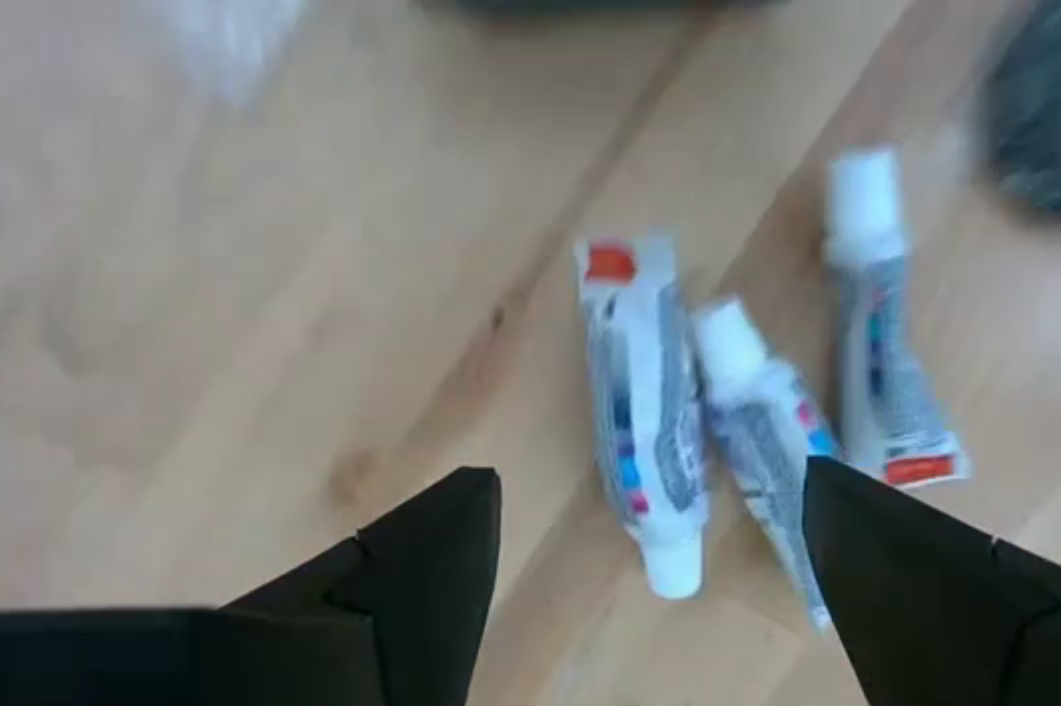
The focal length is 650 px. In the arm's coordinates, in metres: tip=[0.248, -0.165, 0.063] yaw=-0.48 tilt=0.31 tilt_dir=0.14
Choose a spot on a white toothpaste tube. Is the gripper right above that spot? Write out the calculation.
White toothpaste tube: pixel (649, 425)
Where the gripper would land: (555, 388)
Error right in the picture ≈ 0.019 m
Error up in the picture ≈ -0.007 m
Picture right, in the arm's axes = (cos(yaw), sin(yaw)) = (cos(-0.48), sin(-0.48)) = (0.887, -0.462)
Picture up, in the arm's axes = (-sin(yaw), cos(yaw)) = (0.462, 0.887)
Move = error right × picture right + error up × picture up = 0.019 × (0.887, -0.462) + (-0.007) × (0.462, 0.887) = (0.014, -0.015) m
Target = tip + move = (0.248, -0.165) + (0.014, -0.015) = (0.262, -0.180) m
Distance to move = √(0.014² + (-0.015)²) = 0.021 m
Lined up (within 0.02 m)? 0.021 ≥ 0.02, so no
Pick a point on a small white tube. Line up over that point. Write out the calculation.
Small white tube: pixel (768, 421)
Where the gripper would land: (555, 388)
Error right in the picture ≈ 0.055 m
Error up in the picture ≈ -0.008 m
Picture right, in the arm's axes = (cos(yaw), sin(yaw)) = (cos(-0.48), sin(-0.48)) = (0.887, -0.462)
Picture up, in the arm's axes = (-sin(yaw), cos(yaw)) = (0.462, 0.887)
Move = error right × picture right + error up × picture up = 0.055 × (0.887, -0.462) + (-0.008) × (0.462, 0.887) = (0.045, -0.033) m
Target = tip + move = (0.248, -0.165) + (0.045, -0.033) = (0.293, -0.198) m
Distance to move = √(0.045² + (-0.033)²) = 0.056 m
Lined up to begin with (within 0.02 m)? 0.056 ≥ 0.02, so no
